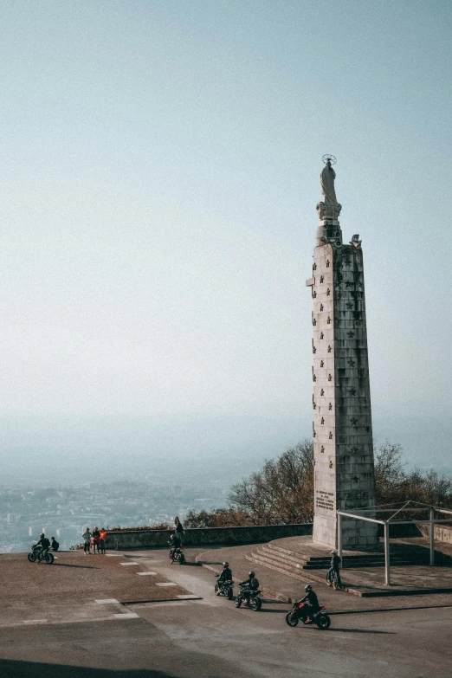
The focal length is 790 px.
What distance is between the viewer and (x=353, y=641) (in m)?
25.8

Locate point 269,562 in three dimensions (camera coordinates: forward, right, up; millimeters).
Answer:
(39500, 2188, -11179)

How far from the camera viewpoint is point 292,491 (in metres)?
61.7

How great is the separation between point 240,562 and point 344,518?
590 centimetres

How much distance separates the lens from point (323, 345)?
137 ft

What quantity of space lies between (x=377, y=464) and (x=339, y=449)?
80.0 ft

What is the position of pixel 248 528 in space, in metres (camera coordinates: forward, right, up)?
(48.91, 1.42, -11.75)

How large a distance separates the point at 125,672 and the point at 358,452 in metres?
21.1

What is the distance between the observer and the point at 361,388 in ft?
134

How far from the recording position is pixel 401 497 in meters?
59.0

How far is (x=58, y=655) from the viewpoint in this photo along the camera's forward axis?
2348 centimetres

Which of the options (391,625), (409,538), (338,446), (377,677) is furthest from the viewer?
(409,538)

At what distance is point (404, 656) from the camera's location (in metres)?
23.8

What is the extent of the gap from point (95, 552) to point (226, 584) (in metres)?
13.7

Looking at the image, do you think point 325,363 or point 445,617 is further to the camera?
point 325,363

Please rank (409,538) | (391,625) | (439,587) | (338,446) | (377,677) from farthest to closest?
(409,538), (338,446), (439,587), (391,625), (377,677)

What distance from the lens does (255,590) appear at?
31.0 metres

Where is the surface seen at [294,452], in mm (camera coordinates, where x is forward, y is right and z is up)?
(66062, 5761, -9493)

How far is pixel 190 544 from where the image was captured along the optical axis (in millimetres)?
47438

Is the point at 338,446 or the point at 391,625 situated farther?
the point at 338,446

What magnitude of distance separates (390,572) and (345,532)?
13.4 ft

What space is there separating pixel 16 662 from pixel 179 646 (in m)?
5.17

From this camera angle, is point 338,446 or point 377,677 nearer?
point 377,677
